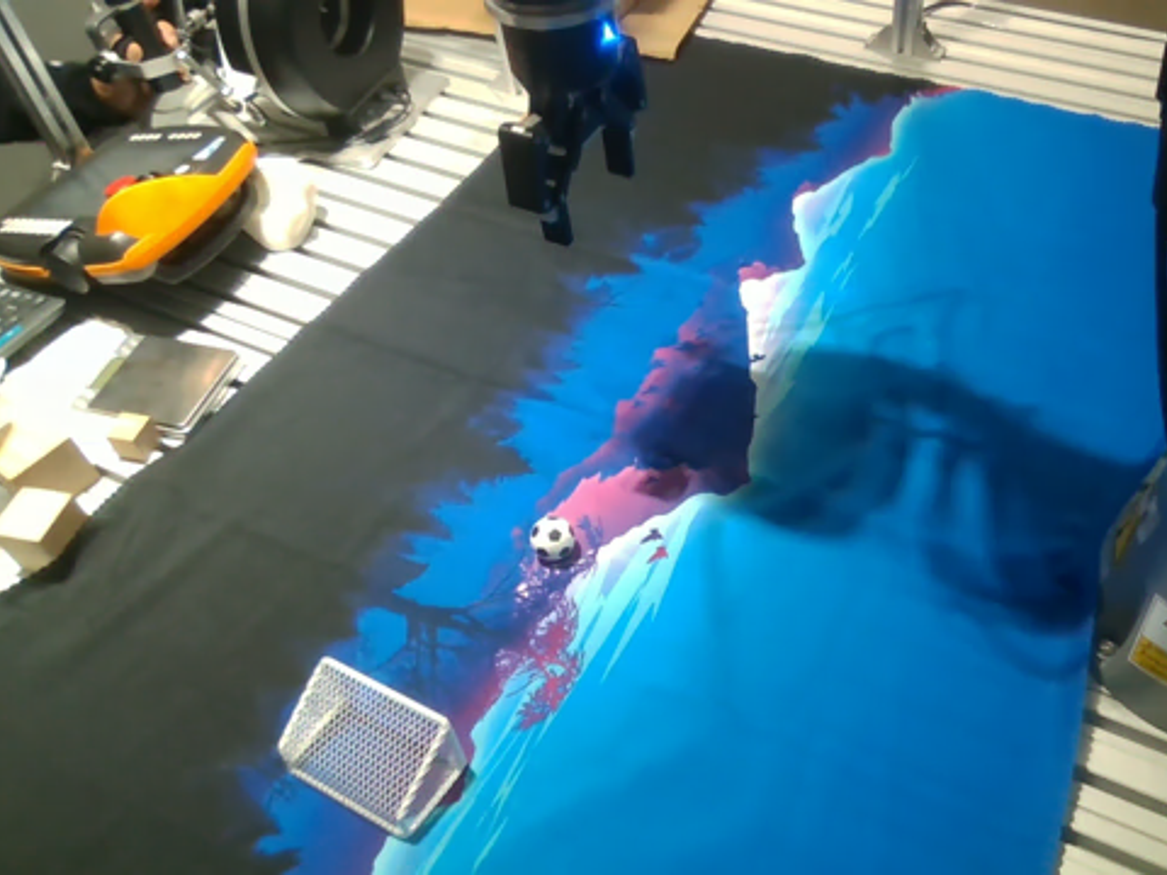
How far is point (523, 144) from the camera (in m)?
0.719
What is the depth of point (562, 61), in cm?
70.5
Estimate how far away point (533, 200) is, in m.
0.747
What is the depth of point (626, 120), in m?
0.815
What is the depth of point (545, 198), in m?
0.752
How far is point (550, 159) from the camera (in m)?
0.761
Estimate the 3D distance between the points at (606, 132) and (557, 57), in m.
0.134
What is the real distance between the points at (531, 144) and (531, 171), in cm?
1.9
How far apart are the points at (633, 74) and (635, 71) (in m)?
0.003
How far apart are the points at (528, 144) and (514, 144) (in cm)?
1.3
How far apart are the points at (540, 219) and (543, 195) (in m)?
0.039
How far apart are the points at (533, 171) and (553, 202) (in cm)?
4.0
